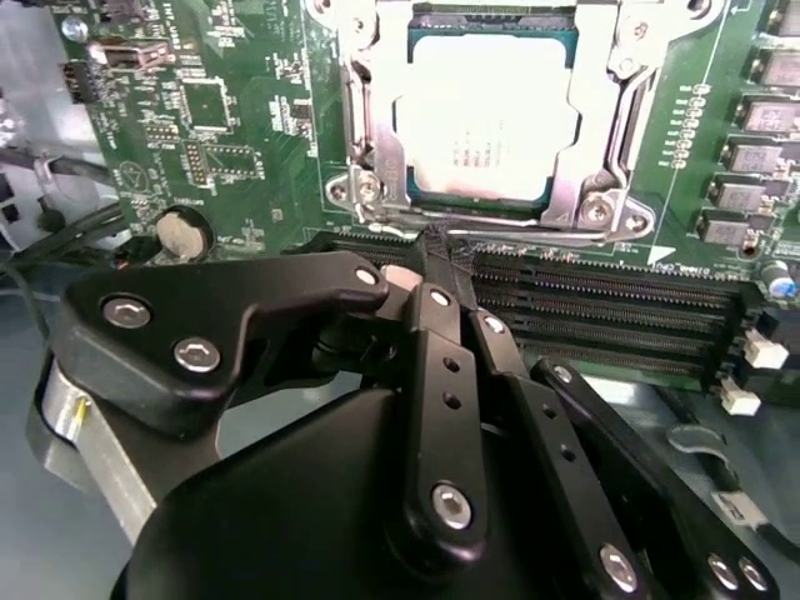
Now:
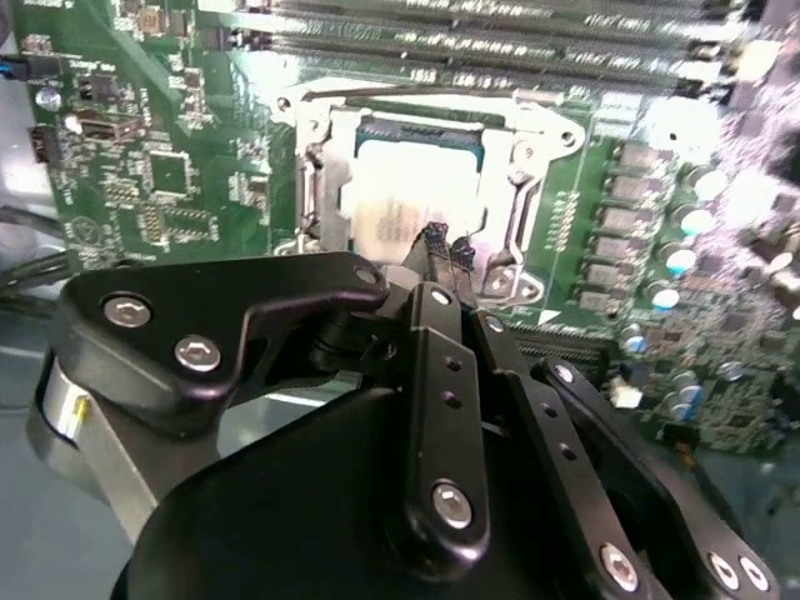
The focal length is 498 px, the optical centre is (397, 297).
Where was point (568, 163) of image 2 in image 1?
[696, 42]
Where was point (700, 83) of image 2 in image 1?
out of view
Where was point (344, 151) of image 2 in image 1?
[396, 56]
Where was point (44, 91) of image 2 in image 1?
[69, 20]
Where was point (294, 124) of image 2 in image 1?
[335, 27]
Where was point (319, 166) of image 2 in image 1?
[367, 79]
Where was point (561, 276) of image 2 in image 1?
[680, 202]
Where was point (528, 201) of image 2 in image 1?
[636, 102]
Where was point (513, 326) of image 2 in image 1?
[614, 267]
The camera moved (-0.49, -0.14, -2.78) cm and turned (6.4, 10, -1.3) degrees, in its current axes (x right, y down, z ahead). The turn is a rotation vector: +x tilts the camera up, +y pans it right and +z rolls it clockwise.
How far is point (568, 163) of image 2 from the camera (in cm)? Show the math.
Same point in image 1: (696, 42)
Lens distortion: small
Without the rotation = (696, 42) rotated by (-6.4, -10, 1.3) degrees = (582, 131)
Parallax in y = 131 - 163 = -32 px
Pixels from centre = 131 - 297 = -166 px
Depth = (focal length * move down - pixels from centre * move ahead) / parallax = (498 * (-0.14) - (-166) * (-2.78)) / (-32) = (-69.72 - 461.48) / (-32) = -531.2 / (-32) = 16.6 cm
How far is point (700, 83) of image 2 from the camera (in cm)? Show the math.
Same point in image 1: out of view, so can't triangulate
Estimated depth: about 14.2 cm
